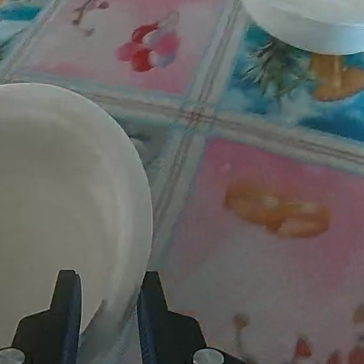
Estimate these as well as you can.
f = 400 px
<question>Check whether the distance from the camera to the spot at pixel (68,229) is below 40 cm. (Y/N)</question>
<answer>Y</answer>
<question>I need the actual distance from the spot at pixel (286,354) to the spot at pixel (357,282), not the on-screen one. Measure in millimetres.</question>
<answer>47 mm</answer>
